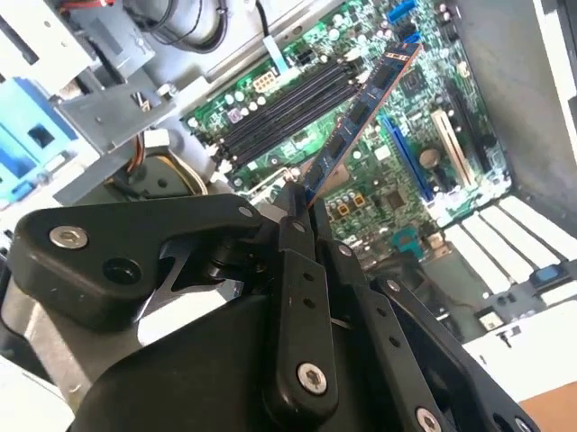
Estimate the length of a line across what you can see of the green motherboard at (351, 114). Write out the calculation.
True size ~ 23.6 cm
Edges: (298, 39), (435, 231)
Size in the image = sqrt((435 - 298)**2 + (231 - 39)**2) = 236 px
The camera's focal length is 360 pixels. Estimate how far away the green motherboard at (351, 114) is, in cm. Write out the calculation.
Distance from the camera = focal length * true size / size in the image = 360 * 23.6 / 236 = 36.0 cm
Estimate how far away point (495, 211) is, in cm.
36.9
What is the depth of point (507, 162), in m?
0.36
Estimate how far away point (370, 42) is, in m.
0.31
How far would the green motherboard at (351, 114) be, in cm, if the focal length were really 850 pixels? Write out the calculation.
Distance from the camera = focal length * true size / size in the image = 850 * 23.6 / 236 = 85.0 cm
